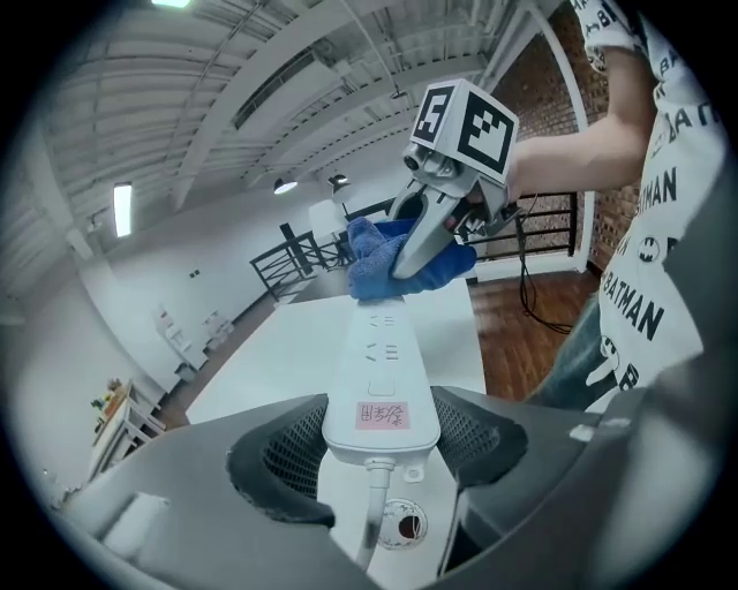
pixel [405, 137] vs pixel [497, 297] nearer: Pixel [497, 297].
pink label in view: Yes.
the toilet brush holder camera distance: Toilet brush holder not found.
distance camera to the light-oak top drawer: Can't see any light-oak top drawer.
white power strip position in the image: [378, 369]
